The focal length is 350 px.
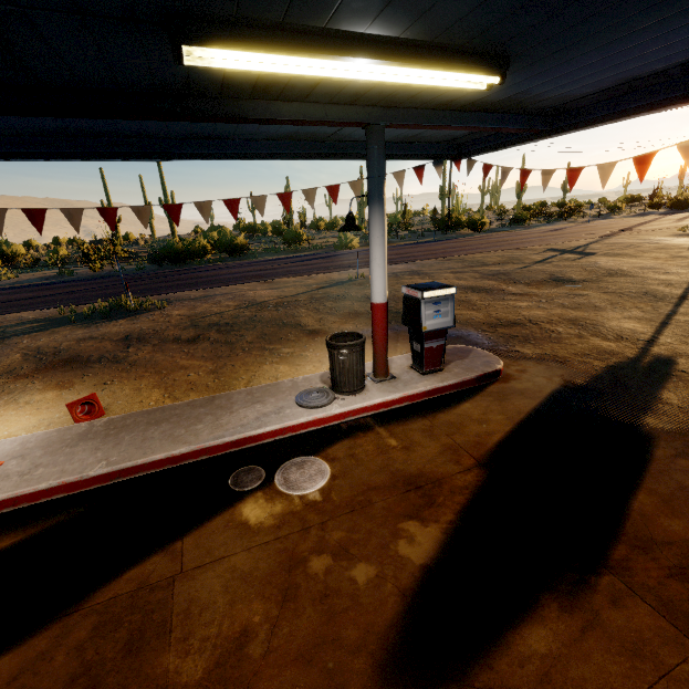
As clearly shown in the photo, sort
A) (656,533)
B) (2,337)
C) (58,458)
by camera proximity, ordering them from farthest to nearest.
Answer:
(2,337) → (58,458) → (656,533)

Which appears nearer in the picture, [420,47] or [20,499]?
[420,47]

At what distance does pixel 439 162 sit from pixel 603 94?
331cm

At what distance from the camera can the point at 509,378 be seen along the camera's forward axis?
6.39 metres

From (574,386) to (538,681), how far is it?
4846 mm

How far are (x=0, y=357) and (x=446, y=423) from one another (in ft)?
33.9

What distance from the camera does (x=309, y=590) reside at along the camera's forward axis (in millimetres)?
2977

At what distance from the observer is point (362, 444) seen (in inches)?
190

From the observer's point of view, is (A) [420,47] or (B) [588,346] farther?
(B) [588,346]

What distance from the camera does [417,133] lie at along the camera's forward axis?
6.61 metres

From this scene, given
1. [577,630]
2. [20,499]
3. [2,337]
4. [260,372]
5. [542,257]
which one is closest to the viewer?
[577,630]

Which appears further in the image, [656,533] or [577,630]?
[656,533]

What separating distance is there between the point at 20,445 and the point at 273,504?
387 centimetres

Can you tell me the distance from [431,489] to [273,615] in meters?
2.00

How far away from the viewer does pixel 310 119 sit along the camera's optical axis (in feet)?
14.9

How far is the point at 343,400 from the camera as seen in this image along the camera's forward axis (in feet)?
18.3

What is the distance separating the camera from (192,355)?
822 centimetres

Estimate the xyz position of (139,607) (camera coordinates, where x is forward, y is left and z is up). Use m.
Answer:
(2.93, 1.68, -2.17)

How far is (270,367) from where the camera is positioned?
740 cm

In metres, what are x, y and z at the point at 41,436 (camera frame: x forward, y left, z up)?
(5.12, 4.35, -1.32)

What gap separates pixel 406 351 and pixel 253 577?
5659 mm

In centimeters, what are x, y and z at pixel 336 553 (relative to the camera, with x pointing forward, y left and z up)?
(328, 7, -194)

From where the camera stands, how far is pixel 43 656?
2.63 meters
